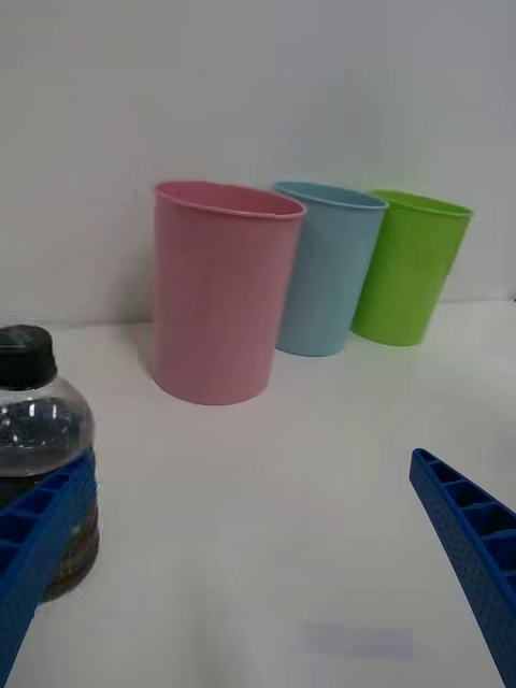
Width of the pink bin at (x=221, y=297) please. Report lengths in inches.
Best guess: 6 inches.
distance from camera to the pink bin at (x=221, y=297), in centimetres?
Estimated at 42 centimetres.
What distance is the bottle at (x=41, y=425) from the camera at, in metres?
That's 0.22 metres.
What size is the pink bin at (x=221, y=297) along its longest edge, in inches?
Roughly 10 inches.
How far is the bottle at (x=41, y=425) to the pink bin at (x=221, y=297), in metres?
Approximately 0.24 metres.
